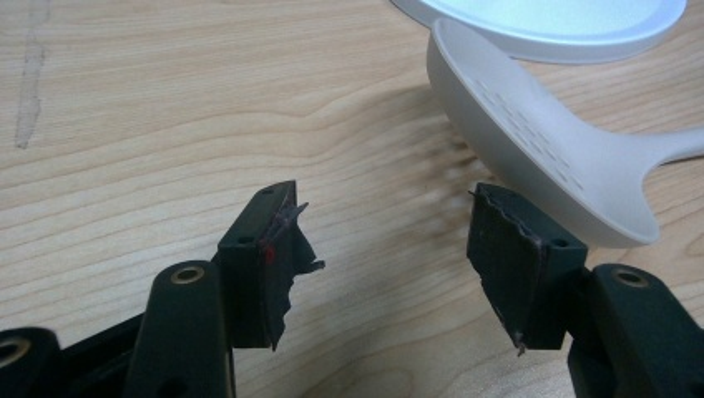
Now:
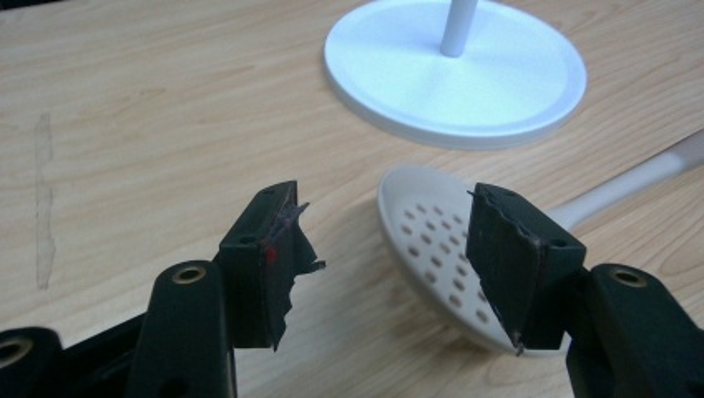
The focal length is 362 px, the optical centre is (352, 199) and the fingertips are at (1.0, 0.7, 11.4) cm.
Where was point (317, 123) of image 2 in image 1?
[358, 16]
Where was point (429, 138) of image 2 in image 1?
[491, 39]
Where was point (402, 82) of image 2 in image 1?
out of view
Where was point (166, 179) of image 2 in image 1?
[177, 54]
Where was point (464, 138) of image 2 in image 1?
[534, 43]
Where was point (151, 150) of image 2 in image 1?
[163, 23]
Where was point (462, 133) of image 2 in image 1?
[533, 38]
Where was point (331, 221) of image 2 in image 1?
[367, 115]
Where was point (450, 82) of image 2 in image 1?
out of view
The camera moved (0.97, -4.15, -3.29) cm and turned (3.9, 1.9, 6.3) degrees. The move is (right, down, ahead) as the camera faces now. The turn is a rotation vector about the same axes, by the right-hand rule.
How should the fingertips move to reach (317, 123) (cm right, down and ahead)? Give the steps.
In image 1: (358, 16)
Lens distortion: small
Corrected for the turn = (358, 16) rotated by (-3.9, -1.9, -6.3) degrees = (328, 47)
Disparity in y = 47 − 123 = -76 px
Pixels from centre = 47 − 199 = -152 px
Depth = (focal length × move down − pixels from centre × move ahead) ÷ disparity = (362 × (-4.15) − (-152) × (-3.29)) ÷ (-76) = (-1502.3 − 500.08) ÷ (-76) = -2002.38 ÷ (-76) = 26.3 cm
Right of the camera = (x − centre x) × depth ÷ focal length = (317 − 352) × 26.3 ÷ 362 = -2.5 cm
Down from the camera = (y − centre y) × depth ÷ focal length = (123 − 199) × 26.3 ÷ 362 = -5.5 cm
Offset = (right, down, depth) − fingertips = (-2.5, -5.5, 26.3) − (1.0, 0.7, 11.4) = (-3.5, -6.2, 14.9) cm
Is that point where the fingertips would close? no
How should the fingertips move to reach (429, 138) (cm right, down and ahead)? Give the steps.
In image 1: (491, 39)
Lens distortion: small
Corrected for the turn = (491, 39) rotated by (-3.9, -1.9, -6.3) degrees = (457, 56)
Disparity in y = 56 − 138 = -82 px
Pixels from centre = 56 − 199 = -143 px
Depth = (focal length × move down − pixels from centre × move ahead) ÷ disparity = (362 × (-4.15) − (-143) × (-3.29)) ÷ (-82) = (-1502.3 − 470.47) ÷ (-82) = -1972.77 ÷ (-82) = 24.1 cm
Right of the camera = (x − centre x) × depth ÷ focal length = (429 − 352) × 24.1 ÷ 362 = 5.1 cm
Down from the camera = (y − centre y) × depth ÷ focal length = (138 − 199) × 24.1 ÷ 362 = -4.1 cm
Offset = (right, down, depth) − fingertips = (5.1, -4.1, 24.1) − (1.0, 0.7, 11.4) = (4.1, -4.8, 12.7) cm
Is that point where the fingertips would close? no
